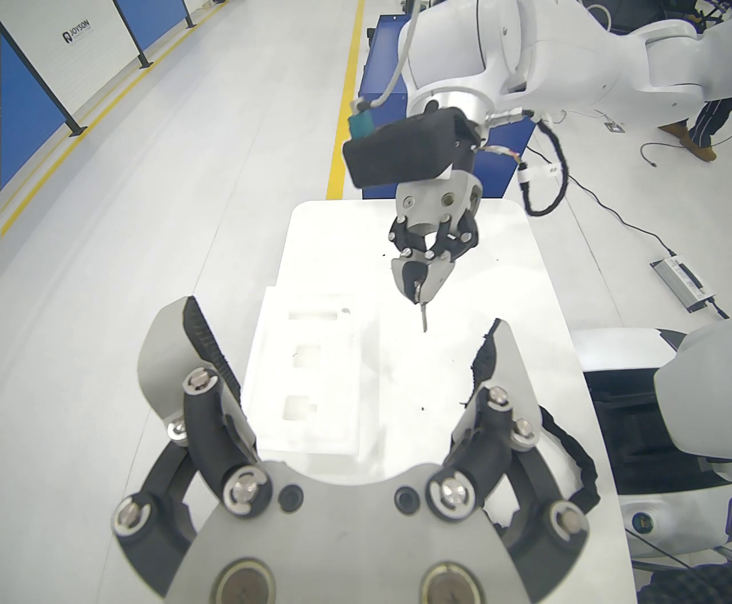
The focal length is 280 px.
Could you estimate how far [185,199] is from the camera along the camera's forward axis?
1.723 meters

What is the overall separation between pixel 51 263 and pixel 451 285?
7.486ft

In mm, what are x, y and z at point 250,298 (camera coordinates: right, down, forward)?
(-489, -40, 1335)

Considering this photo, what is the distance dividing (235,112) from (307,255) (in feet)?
7.654

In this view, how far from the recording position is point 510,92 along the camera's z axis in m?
0.223

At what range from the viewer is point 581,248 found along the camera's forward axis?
134.7 centimetres

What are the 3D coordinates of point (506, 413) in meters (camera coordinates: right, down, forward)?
(0.048, 0.033, 0.082)

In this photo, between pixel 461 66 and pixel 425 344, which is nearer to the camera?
pixel 461 66

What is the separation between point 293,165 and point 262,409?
1.780 meters

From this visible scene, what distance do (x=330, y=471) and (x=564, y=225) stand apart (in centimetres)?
170.2

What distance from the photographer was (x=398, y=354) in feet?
1.691

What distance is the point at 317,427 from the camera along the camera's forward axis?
431 mm

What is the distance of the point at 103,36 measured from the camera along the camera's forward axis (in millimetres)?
2434

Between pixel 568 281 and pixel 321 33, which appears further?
pixel 321 33

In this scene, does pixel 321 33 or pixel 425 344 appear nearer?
pixel 425 344

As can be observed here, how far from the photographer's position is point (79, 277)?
147.9 centimetres

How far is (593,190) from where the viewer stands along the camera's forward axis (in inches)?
60.54
